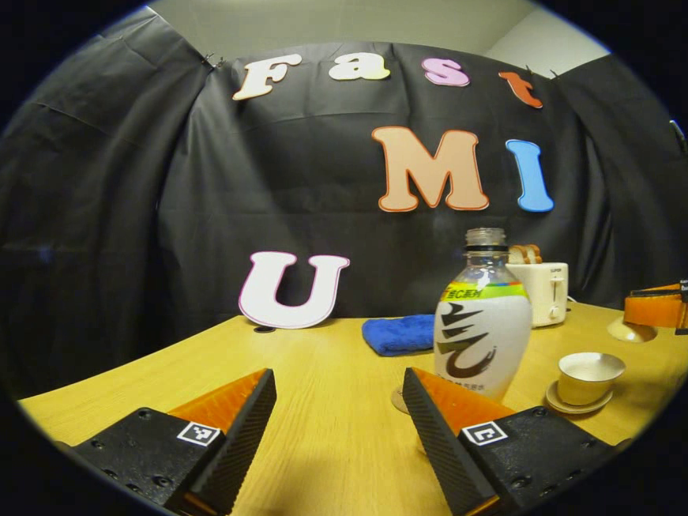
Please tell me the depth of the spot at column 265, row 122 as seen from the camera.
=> 76.7 cm
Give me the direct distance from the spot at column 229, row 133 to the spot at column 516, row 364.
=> 101.9 cm
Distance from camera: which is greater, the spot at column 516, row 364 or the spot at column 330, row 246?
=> the spot at column 330, row 246
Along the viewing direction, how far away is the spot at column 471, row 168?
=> 74.2 cm
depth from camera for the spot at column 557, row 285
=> 41.7 cm
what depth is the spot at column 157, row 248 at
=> 67.0 cm
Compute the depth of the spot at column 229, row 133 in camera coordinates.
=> 75.4 cm
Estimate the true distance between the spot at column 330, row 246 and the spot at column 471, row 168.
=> 57.0 cm
